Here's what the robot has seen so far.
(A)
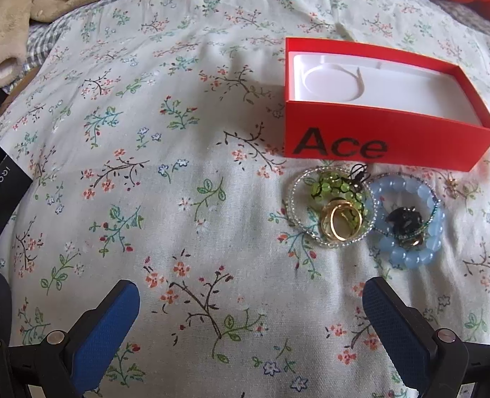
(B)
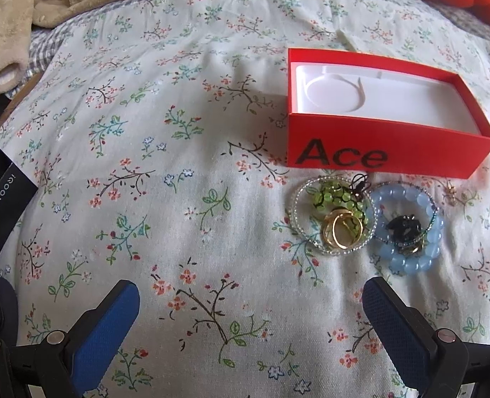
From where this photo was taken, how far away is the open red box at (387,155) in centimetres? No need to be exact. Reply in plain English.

The camera's distance to the open red box at (387,155) comes out to 18 centimetres.

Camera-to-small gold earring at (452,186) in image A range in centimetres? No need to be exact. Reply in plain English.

Along the camera's viewing axis, the small gold earring at (452,186) in image A is 17 centimetres out.

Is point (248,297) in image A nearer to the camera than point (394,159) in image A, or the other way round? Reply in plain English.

Of point (394,159) in image A and point (248,297) in image A, the one in front from the camera's view is point (248,297) in image A.

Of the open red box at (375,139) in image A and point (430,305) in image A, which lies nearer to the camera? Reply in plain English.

Comparing the open red box at (375,139) in image A and point (430,305) in image A, the smaller distance from the camera belongs to point (430,305) in image A.

